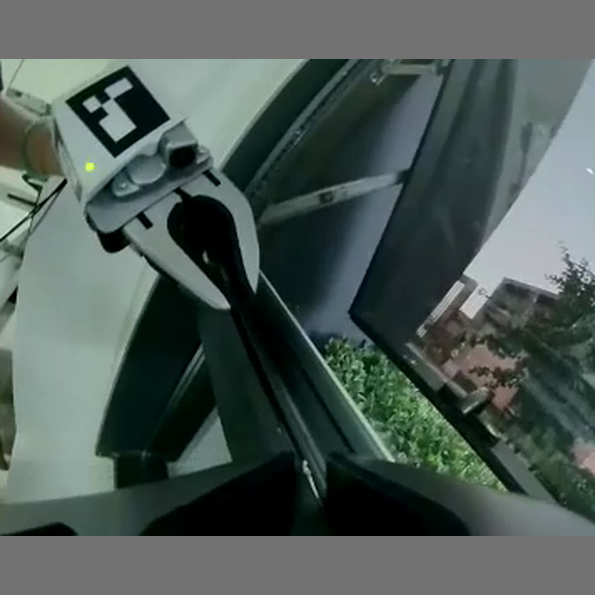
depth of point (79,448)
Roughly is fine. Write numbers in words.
Fifty-two centimetres.
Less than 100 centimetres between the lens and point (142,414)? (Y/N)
Y.
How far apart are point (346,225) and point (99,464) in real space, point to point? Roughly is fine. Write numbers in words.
Ninety-four centimetres.
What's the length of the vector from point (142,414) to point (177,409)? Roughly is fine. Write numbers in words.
Nine centimetres.
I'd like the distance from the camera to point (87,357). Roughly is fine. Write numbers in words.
Forty-four centimetres.
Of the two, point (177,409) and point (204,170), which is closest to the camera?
Point (204,170).
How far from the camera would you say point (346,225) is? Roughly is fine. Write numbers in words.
Fifty-four centimetres.
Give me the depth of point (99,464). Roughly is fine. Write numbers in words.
Fifty-three centimetres.
